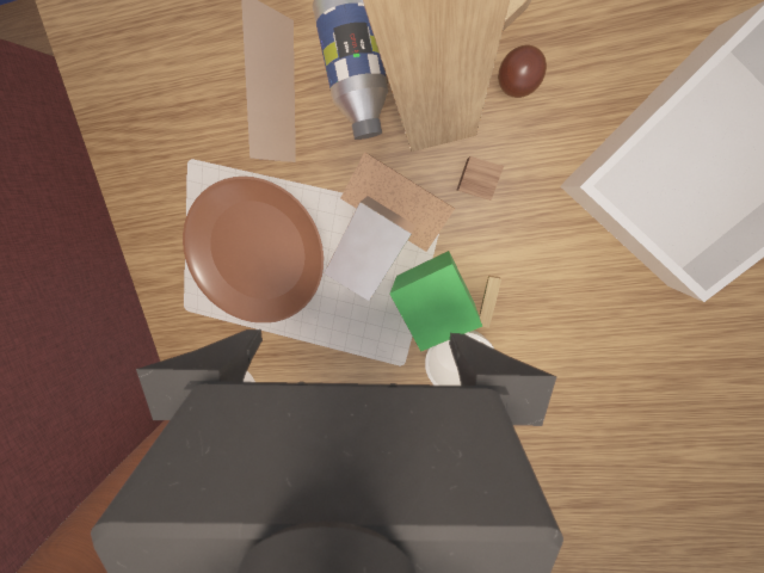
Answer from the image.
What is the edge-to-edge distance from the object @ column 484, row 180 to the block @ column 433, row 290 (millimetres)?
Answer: 67
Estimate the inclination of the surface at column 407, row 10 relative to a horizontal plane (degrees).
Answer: 78
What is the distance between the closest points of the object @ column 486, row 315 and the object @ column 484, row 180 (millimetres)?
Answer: 89
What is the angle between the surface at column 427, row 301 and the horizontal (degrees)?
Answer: 0
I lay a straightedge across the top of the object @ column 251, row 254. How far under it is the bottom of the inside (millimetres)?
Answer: 13
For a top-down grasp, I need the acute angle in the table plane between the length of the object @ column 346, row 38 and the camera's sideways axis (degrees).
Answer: 78
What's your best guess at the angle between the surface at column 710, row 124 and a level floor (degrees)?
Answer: 0
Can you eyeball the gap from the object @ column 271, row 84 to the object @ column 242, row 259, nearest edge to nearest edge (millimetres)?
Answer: 22
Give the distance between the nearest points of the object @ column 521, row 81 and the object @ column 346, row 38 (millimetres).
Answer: 107
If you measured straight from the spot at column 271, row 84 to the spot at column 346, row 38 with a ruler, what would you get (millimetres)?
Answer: 95
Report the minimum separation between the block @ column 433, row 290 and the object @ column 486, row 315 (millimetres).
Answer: 8
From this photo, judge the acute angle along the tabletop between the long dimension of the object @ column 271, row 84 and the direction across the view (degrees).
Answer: 87
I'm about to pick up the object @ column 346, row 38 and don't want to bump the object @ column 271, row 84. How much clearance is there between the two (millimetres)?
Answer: 38
